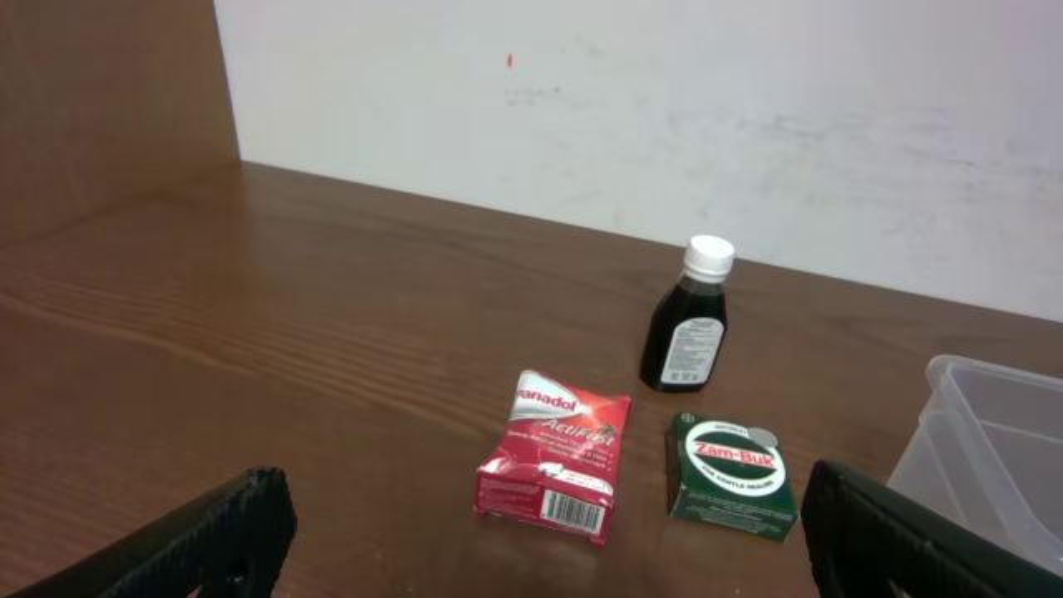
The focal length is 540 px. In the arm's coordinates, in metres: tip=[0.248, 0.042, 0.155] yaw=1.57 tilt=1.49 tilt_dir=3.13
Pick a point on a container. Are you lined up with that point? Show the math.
Container: pixel (980, 467)
Where the gripper would land if lowered straight down: below the picture
Gap right in the picture ≈ 0.192 m
Gap up in the picture ≈ 0.089 m
Picture right, in the arm's axes = (cos(yaw), sin(yaw)) = (cos(1.57), sin(1.57)) = (0.001, 1.000)
Picture up, in the arm's axes = (-sin(yaw), cos(yaw)) = (-1.000, 0.001)
Move = gap right × picture right + gap up × picture up = 0.192 × (0.001, 1.000) + 0.089 × (-1.000, 0.001) = (-0.089, 0.192) m
New position = tip + move = (0.248, 0.042) + (-0.089, 0.192) = (0.159, 0.234) m
Distance to move = √((-0.089)² + 0.192²) = 0.212 m
Lined up (within 0.02 m)? 0.212 ≥ 0.02, so no
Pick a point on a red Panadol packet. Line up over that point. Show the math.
Red Panadol packet: pixel (548, 470)
Where the gripper would land if lowered straight down: below the picture
Gap right in the picture ≈ 0.023 m
Gap up in the picture ≈ 0.122 m
Picture right, in the arm's axes = (cos(yaw), sin(yaw)) = (cos(1.57), sin(1.57)) = (0.001, 1.000)
Picture up, in the arm's axes = (-sin(yaw), cos(yaw)) = (-1.000, 0.001)
Move = gap right × picture right + gap up × picture up = 0.023 × (0.001, 1.000) + 0.122 × (-1.000, 0.001) = (-0.122, 0.023) m
New position = tip + move = (0.248, 0.042) + (-0.122, 0.023) = (0.126, 0.065) m
Distance to move = √((-0.122)² + 0.023²) = 0.124 m
Lined up before moving (within 0.02 m)? 0.124 ≥ 0.02, so no
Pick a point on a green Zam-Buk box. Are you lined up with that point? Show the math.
Green Zam-Buk box: pixel (728, 480)
Where the gripper would land if lowered straight down: below the picture
Gap right in the picture ≈ 0.121 m
Gap up in the picture ≈ 0.134 m
Picture right, in the arm's axes = (cos(yaw), sin(yaw)) = (cos(1.57), sin(1.57)) = (0.001, 1.000)
Picture up, in the arm's axes = (-sin(yaw), cos(yaw)) = (-1.000, 0.001)
Move = gap right × picture right + gap up × picture up = 0.121 × (0.001, 1.000) + 0.134 × (-1.000, 0.001) = (-0.134, 0.121) m
New position = tip + move = (0.248, 0.042) + (-0.134, 0.121) = (0.114, 0.163) m
Distance to move = √((-0.134)² + 0.121²) = 0.181 m
Lined up (within 0.02 m)? 0.181 ≥ 0.02, so no
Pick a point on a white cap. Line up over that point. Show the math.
White cap: pixel (710, 251)
Where the gripper would land if lowered straight down: below the picture
Gap right in the picture ≈ 0.115 m
Gap up in the picture ≈ 0.240 m
Picture right, in the arm's axes = (cos(yaw), sin(yaw)) = (cos(1.57), sin(1.57)) = (0.001, 1.000)
Picture up, in the arm's axes = (-sin(yaw), cos(yaw)) = (-1.000, 0.001)
Move = gap right × picture right + gap up × picture up = 0.115 × (0.001, 1.000) + 0.240 × (-1.000, 0.001) = (-0.240, 0.115) m
New position = tip + move = (0.248, 0.042) + (-0.240, 0.115) = (0.008, 0.157) m
Distance to move = √((-0.240)² + 0.115²) = 0.266 m
Lined up before moving (within 0.02 m)? 0.266 ≥ 0.02, so no
